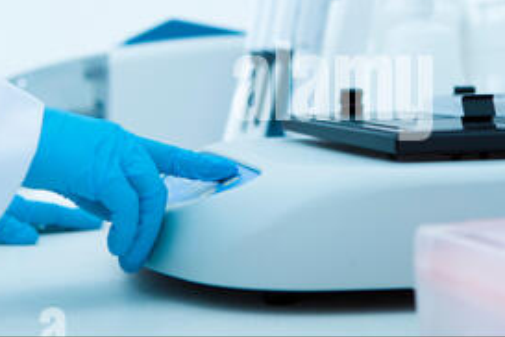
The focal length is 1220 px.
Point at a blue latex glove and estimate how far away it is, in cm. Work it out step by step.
Position in the image: (115, 176)
Edges: (39, 147), (232, 176)
Size in the image = sqrt((232 - 39)^2 + (176 - 147)^2) = 195 px
Real size ≈ 13.8 cm
Distance from the camera = focal length * real size / size in the image = 1220 * 13.8 / 195 = 86.3 cm
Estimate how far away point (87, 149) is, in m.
0.865
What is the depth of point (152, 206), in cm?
85.5
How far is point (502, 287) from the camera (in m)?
0.551
